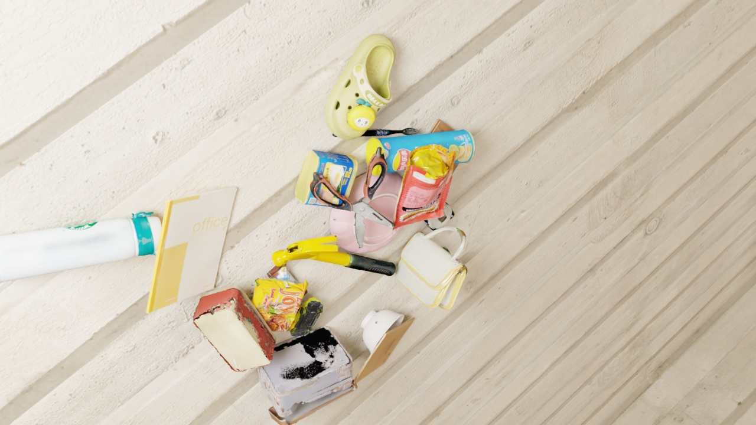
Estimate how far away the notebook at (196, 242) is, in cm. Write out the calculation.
Edges: (235, 187), (147, 312)
Physical size parallel to the image plane ≈ 25.3 cm
Size in pixels = √((235 - 147)² + (312 - 187)²) = 153 px
Focal length ≈ 540 px
Depth = focal length × physical size / size in pixels = 540 × 25.3 / 153 = 89.3 cm
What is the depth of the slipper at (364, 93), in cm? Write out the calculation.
Edges: (392, 41), (334, 135)
Physical size parallel to the image plane ≈ 18.9 cm
Size in pixels = √((392 - 334)² + (135 - 41)²) = 110 px
Depth = focal length × physical size / size in pixels = 540 × 18.9 / 110 = 92.8 cm
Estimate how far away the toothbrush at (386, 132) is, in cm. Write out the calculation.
Edges: (363, 133), (418, 131)
Physical size parallel to the image plane ≈ 10.4 cm
Size in pixels = √((418 - 363)² + (133 - 131)²) = 55 px
Depth = focal length × physical size / size in pixels = 540 × 10.4 / 55 = 102.1 cm
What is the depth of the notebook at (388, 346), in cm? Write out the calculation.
Edges: (407, 318), (361, 380)
Physical size parallel to the image plane ≈ 18.1 cm
Size in pixels = √((407 - 361)² + (380 - 318)²) = 77 px
Depth = focal length × physical size / size in pixels = 540 × 18.1 / 77 = 126.9 cm
